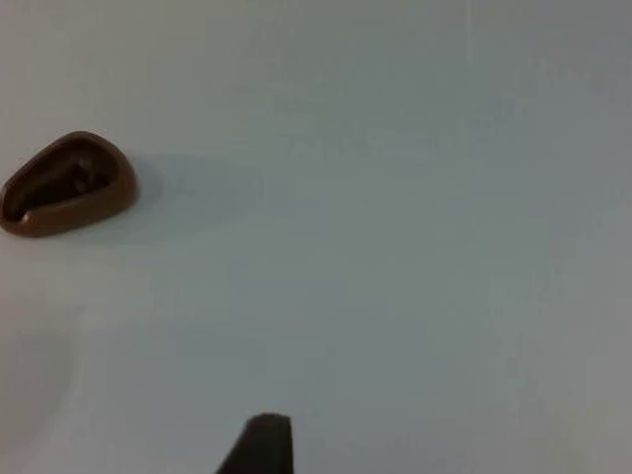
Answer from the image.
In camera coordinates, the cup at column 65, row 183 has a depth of 528 mm.
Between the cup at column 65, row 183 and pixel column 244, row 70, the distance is 192 mm.
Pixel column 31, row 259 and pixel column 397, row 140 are 274 mm apart.
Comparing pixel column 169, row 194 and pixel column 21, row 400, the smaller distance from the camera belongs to pixel column 21, row 400.
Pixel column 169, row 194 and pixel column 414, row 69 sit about 234 mm from each other.
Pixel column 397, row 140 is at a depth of 579 mm.
